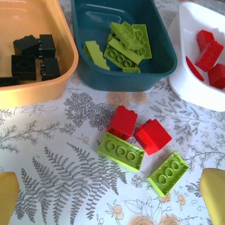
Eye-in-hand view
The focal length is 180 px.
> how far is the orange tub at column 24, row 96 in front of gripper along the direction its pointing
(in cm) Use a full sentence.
To be level with the orange tub at column 24, row 96, the gripper must still advance 13.6 cm.
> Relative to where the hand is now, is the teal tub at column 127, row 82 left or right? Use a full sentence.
For alignment with the teal tub at column 127, row 82, the direction of travel is right.
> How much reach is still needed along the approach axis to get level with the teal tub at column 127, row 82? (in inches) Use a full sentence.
Along the gripper's pointing direction, the teal tub at column 127, row 82 lies ahead of the fingertips by 7.9 in.
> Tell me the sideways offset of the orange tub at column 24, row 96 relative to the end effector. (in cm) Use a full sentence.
Relative to the jaws, the side-to-side position of the orange tub at column 24, row 96 is 9.9 cm to the left.
